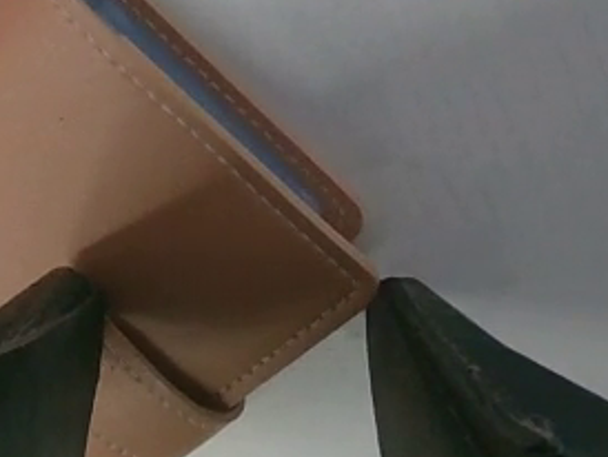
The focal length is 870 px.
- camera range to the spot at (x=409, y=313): 12.4cm.
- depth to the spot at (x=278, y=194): 13.4cm.
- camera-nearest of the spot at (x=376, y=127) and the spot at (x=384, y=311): The spot at (x=384, y=311).
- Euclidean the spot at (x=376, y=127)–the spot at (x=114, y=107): 5.1cm.
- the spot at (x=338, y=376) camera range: 18.4cm.
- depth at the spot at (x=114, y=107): 13.0cm.
